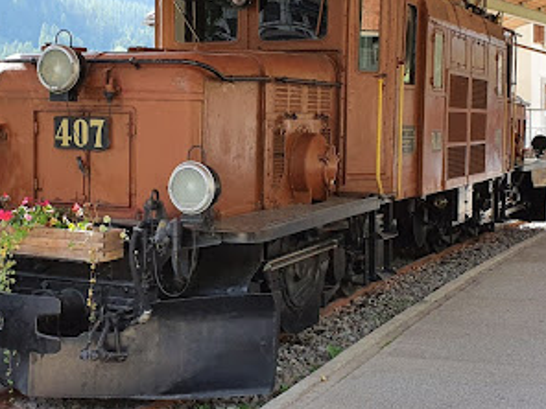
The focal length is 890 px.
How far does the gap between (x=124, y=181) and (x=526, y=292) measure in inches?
184

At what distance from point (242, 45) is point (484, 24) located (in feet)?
15.9

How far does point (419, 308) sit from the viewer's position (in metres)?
7.90

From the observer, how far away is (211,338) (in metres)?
5.48

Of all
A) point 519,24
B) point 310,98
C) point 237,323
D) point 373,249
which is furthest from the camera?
point 519,24

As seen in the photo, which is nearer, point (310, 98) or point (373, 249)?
point (310, 98)

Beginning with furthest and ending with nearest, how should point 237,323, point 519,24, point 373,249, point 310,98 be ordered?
point 519,24 → point 373,249 → point 310,98 → point 237,323

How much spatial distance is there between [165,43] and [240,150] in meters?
1.89

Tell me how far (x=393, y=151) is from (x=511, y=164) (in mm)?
6208

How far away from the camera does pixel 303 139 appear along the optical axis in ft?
21.5

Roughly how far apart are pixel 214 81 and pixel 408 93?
2.86 meters

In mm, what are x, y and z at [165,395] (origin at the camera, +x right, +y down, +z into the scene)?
(-654, 1154, 5454)

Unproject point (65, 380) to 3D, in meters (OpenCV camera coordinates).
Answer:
(-1.26, 1.06, 5.44)

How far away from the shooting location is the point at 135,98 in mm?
5738

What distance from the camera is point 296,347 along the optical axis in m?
7.00

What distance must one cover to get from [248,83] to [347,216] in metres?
1.42

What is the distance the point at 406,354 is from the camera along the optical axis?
6455 millimetres

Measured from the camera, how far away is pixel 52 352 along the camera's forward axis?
17.5 feet

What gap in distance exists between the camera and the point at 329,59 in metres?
6.94

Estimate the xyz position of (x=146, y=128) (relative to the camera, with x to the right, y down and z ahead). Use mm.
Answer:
(-818, -497, 5729)

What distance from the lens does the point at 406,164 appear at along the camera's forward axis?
8197 millimetres

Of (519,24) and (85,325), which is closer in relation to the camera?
(85,325)

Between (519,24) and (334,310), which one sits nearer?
(334,310)
